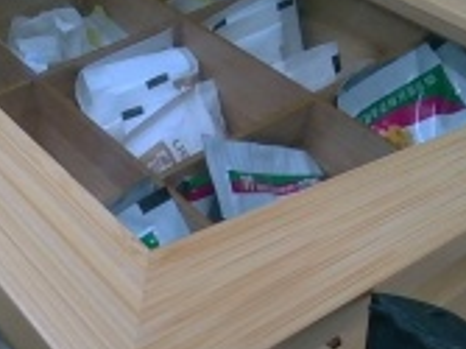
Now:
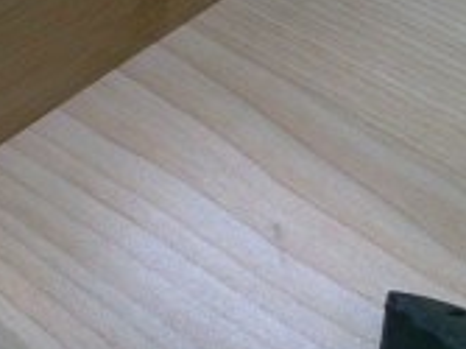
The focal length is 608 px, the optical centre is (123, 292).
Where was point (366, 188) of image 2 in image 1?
out of view
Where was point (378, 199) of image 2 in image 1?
out of view
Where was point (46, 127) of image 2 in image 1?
out of view
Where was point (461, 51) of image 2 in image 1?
out of view
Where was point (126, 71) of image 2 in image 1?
out of view
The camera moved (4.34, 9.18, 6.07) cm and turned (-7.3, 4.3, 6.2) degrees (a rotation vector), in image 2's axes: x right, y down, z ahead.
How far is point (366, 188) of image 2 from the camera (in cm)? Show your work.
In image 1: out of view, so can't triangulate
Depth: about 12.8 cm
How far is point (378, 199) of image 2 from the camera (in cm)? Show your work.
In image 1: out of view, so can't triangulate
Depth: about 12.7 cm
